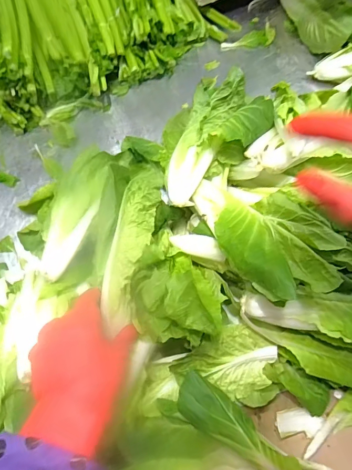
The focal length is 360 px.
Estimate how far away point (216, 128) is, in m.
0.422
